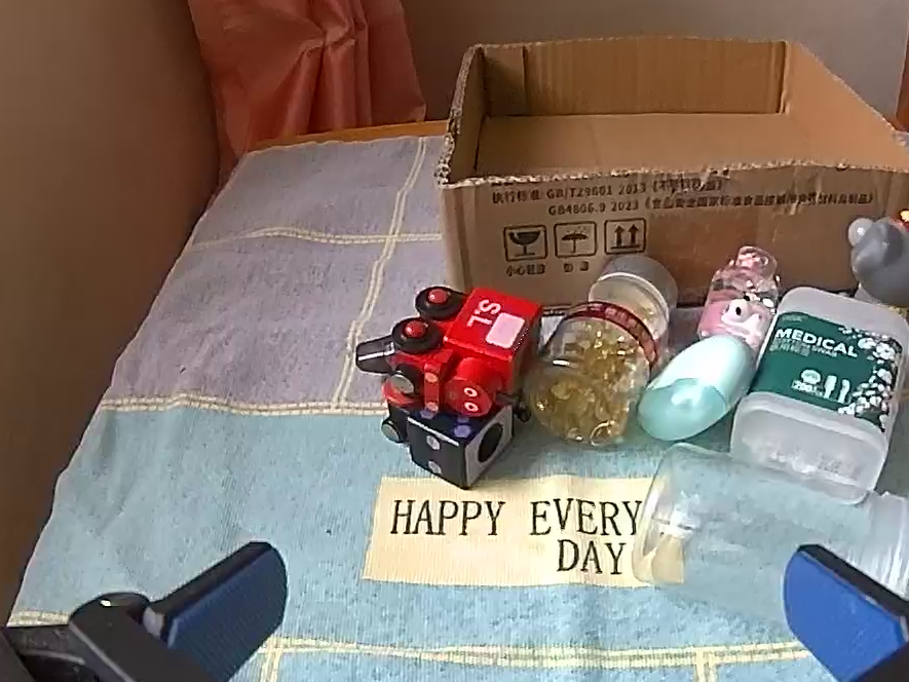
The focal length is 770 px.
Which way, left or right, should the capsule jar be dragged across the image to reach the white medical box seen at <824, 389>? right
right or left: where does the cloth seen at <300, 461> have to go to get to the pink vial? right
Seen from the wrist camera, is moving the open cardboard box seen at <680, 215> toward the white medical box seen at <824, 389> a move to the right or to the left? right
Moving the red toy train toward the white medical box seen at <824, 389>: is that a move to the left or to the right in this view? right
